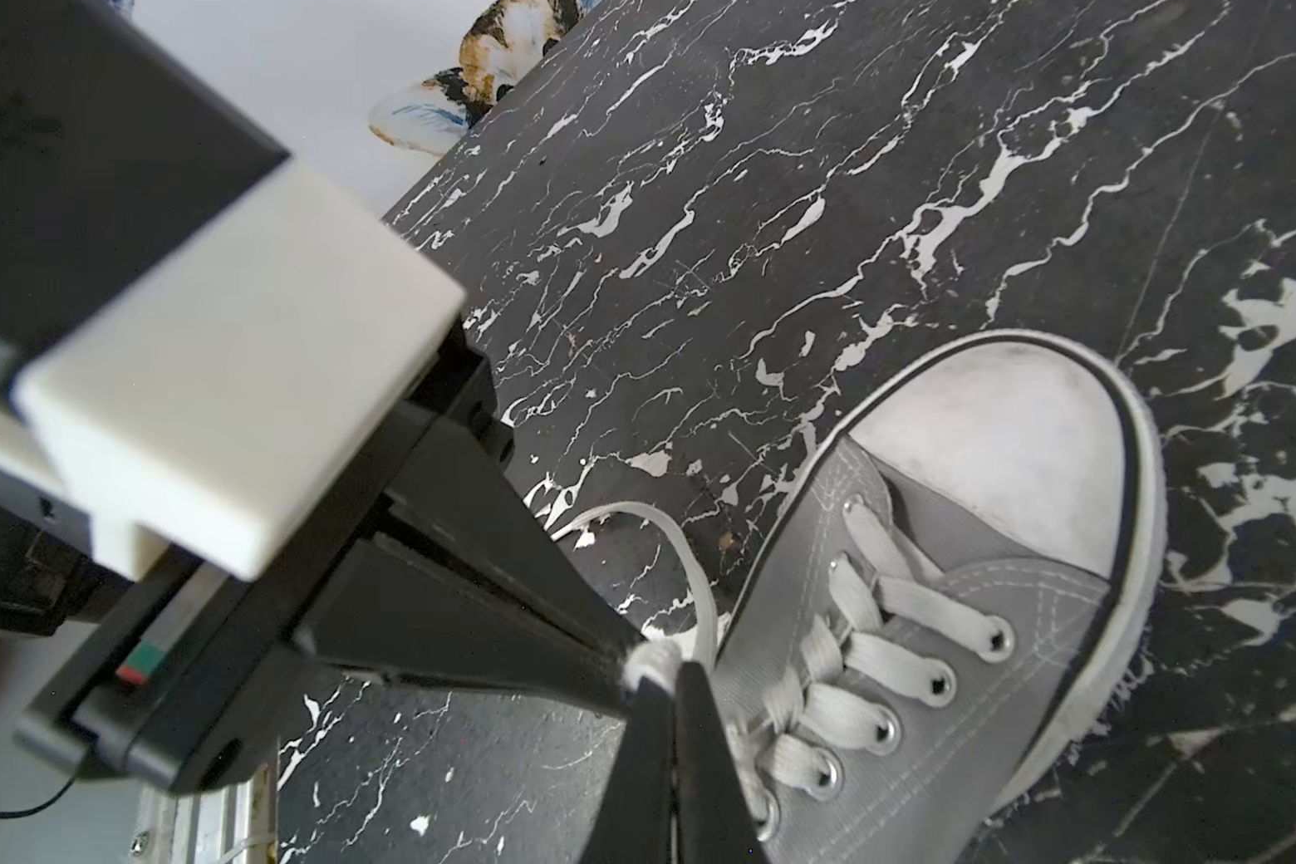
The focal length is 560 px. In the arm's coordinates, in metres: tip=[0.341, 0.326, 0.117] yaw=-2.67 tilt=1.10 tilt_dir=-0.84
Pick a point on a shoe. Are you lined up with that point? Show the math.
Shoe: at (937, 611)
Where the gripper would land, going straight down: (795, 715)
Offset right in the picture ≈ 0.037 m
Offset up in the picture ≈ 0.019 m
Picture right, in the arm's axes = (cos(yaw), sin(yaw)) = (cos(-2.67), sin(-2.67)) = (-0.891, -0.454)
Picture up, in the arm's axes = (-sin(yaw), cos(yaw)) = (0.454, -0.891)
Move = offset right * picture right + offset up * picture up = 0.037 * (-0.891, -0.454) + 0.019 * (0.454, -0.891) = (-0.024, -0.034) m
Target = tip + move = (0.341, 0.326) + (-0.024, -0.034) = (0.317, 0.292) m
Length of the move = sqrt((-0.024)^2 + (-0.034)^2) = 0.042 m
Lined up (within 0.02 m)? 0.042 >= 0.02, so no
